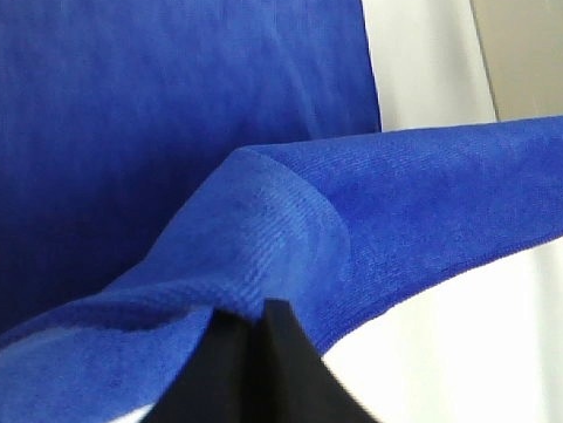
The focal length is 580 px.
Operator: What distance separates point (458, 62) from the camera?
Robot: 49.8 cm.
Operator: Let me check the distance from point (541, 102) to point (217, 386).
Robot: 49.6 cm.
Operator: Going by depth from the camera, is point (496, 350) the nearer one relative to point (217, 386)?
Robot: No.
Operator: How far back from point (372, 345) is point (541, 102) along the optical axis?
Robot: 12.9 cm.
